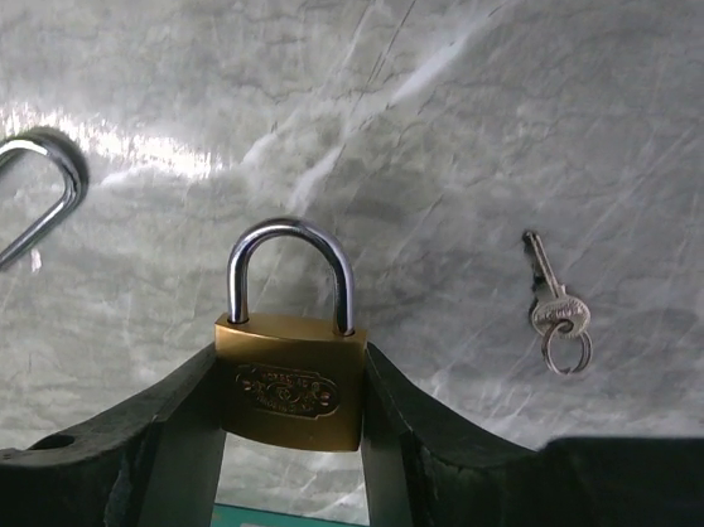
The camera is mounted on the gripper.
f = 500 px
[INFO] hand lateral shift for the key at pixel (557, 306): 7 centimetres to the right.
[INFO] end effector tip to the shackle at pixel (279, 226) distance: 5 centimetres.
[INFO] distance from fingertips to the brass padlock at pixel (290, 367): 3 centimetres.
